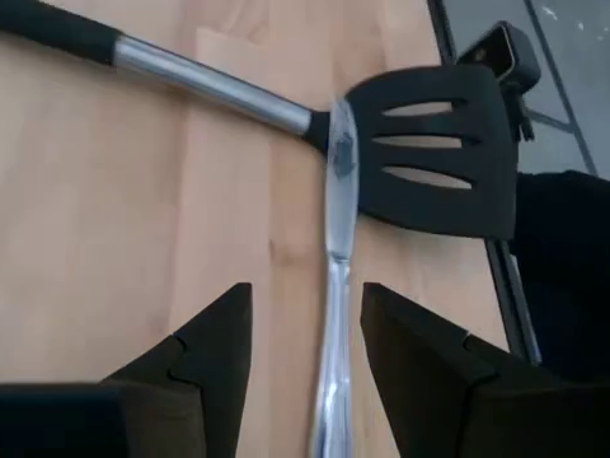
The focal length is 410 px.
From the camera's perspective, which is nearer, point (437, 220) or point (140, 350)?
point (140, 350)

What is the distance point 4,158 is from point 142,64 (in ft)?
0.259

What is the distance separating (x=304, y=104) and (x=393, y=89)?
0.057 metres

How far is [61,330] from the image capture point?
15.2 cm

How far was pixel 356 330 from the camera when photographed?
21.4cm

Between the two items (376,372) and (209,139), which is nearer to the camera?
(376,372)

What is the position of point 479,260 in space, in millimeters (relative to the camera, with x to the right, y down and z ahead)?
(114, 20, 278)

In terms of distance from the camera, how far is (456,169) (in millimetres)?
239

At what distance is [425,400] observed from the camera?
0.243 feet

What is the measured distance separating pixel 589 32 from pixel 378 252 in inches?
139.53

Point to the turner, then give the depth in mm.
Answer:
[421, 152], 247 mm

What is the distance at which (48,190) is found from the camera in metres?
0.171

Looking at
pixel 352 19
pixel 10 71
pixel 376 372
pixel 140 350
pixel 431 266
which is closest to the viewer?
pixel 376 372

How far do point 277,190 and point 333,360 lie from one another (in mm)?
94

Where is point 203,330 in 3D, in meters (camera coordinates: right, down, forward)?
(-0.019, 0.019, 0.075)

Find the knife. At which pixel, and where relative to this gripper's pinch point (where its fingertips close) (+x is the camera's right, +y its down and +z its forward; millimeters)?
[336, 293], offset (14, 13, 102)

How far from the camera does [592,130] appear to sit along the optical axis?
2.380 m

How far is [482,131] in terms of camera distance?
24.6cm

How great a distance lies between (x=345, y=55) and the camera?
0.993ft
